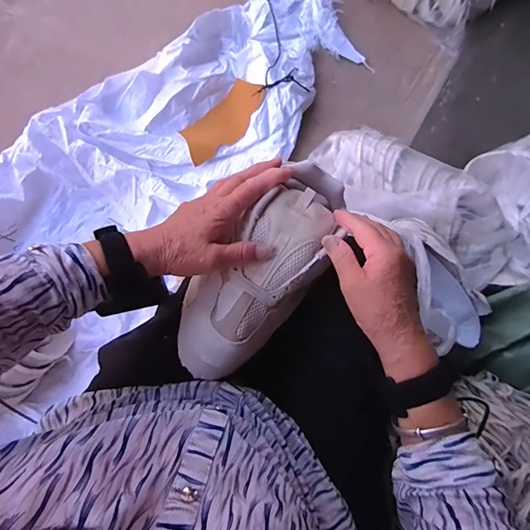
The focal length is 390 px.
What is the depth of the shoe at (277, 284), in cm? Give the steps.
Edges: (338, 180), (182, 366)
Physical span across the line of sight ≈ 26.1 cm
Span in pixels = √((338 - 182)² + (366 - 180)²) = 243 px
Distance = focal length × physical span / span in pixels = 390 × 26.1 / 243 = 41.9 cm
